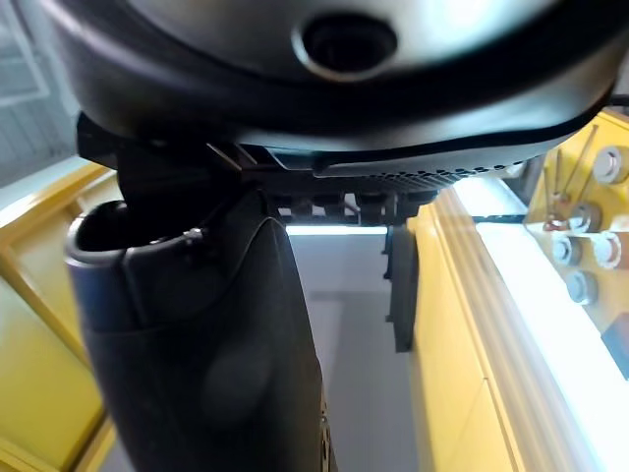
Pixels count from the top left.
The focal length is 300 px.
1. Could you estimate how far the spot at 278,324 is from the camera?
6.2 centimeters.
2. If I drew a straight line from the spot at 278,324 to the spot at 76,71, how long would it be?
5.7 centimeters.
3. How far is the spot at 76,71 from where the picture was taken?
4.9 centimeters.
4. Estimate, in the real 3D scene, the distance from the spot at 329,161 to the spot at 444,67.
2.6 centimeters.
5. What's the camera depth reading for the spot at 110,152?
6.3 centimeters.
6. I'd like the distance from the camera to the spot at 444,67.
4.6 centimeters.
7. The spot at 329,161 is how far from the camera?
6.3 centimeters.
